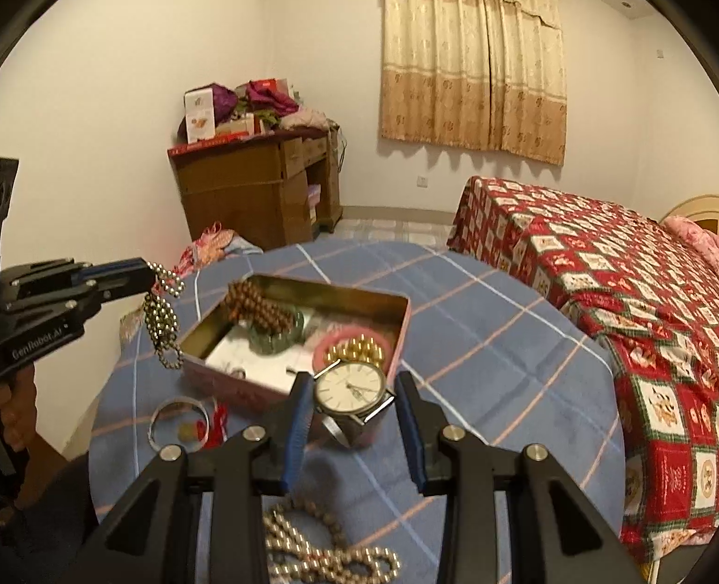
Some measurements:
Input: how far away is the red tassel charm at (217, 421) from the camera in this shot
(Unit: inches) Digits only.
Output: 7.9
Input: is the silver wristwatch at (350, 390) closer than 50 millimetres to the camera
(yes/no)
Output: No
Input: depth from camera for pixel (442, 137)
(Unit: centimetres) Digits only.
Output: 184.8
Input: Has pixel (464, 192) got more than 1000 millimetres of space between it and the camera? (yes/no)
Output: Yes
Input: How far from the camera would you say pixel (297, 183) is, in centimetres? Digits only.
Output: 129.5
